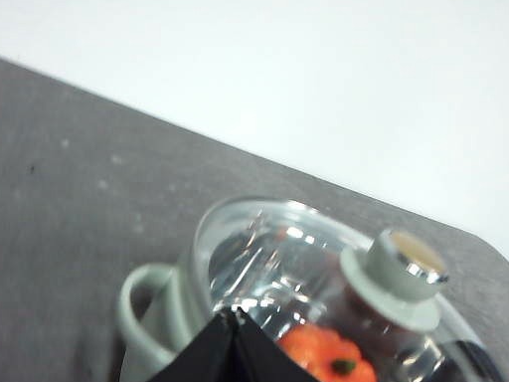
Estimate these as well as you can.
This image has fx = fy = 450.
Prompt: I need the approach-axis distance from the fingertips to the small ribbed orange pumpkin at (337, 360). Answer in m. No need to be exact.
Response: About 0.13 m

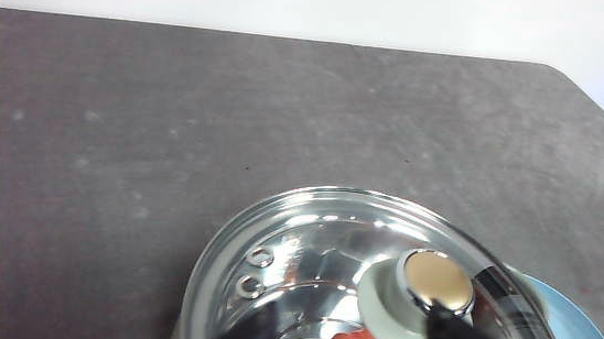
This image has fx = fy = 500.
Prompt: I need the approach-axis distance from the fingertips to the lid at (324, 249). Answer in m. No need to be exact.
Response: About 0.22 m

